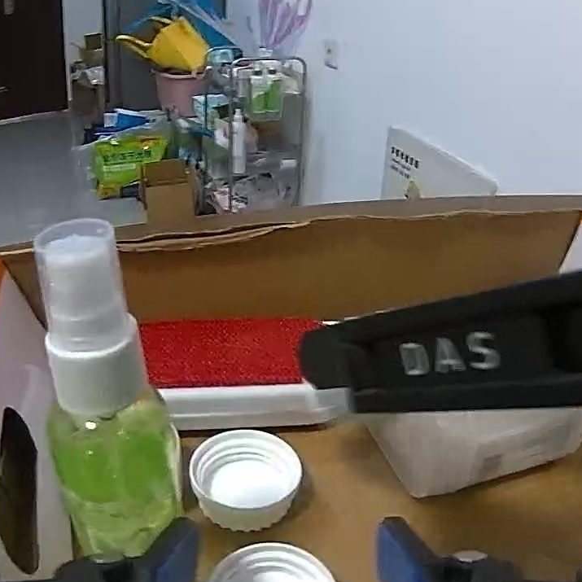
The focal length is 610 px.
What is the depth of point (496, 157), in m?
1.054
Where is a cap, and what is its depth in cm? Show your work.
Position in the image: (95, 353)
Edges: (68, 220), (106, 414)
Apparent size = sqrt((106 - 68)^2 + (414 - 220)^2) = 198 px
Physical size ≈ 4.4 cm
Distance from the camera = focal length * physical size / apparent size = 610 * 4.4 / 198 = 13.6 cm
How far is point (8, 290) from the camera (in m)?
0.241
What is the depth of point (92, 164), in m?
2.447
